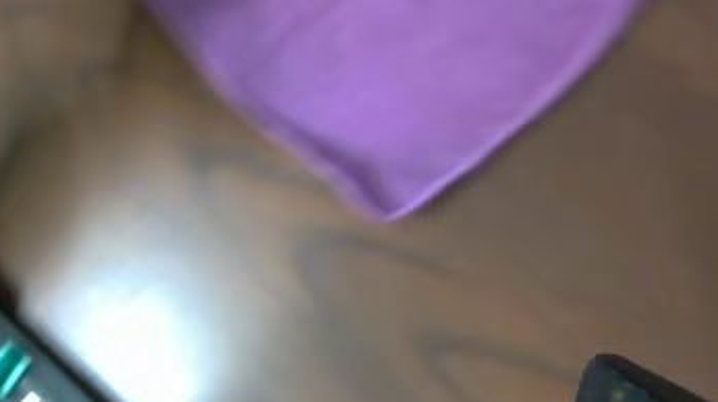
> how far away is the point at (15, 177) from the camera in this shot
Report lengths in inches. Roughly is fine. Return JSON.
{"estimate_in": 18}
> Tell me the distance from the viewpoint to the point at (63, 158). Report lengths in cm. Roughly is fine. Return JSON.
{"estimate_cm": 46}
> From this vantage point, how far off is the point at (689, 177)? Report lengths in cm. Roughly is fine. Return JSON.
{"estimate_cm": 43}
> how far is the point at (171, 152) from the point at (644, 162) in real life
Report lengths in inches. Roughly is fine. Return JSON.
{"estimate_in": 12}
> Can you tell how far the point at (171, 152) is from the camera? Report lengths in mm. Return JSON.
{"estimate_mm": 456}
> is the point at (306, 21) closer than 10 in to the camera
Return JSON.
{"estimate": false}
